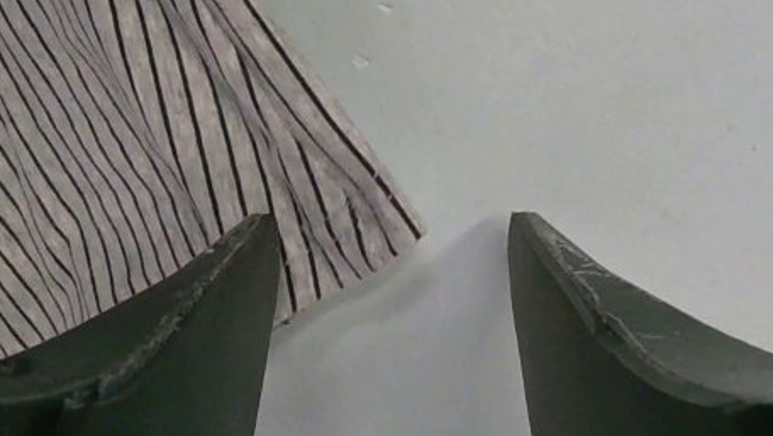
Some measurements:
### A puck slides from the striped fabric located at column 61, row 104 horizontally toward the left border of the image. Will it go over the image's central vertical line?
no

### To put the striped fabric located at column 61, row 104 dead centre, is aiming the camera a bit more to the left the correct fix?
yes

